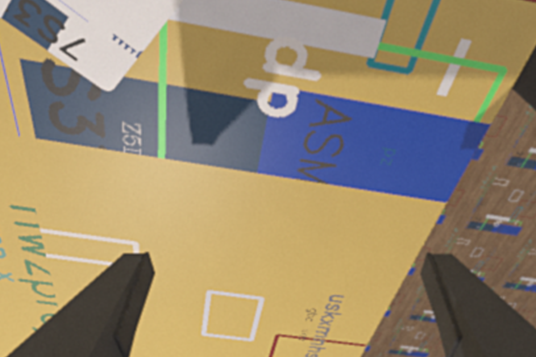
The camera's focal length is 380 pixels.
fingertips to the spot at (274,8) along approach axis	4.1 centimetres
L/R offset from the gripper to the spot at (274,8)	Left: 0.4 centimetres
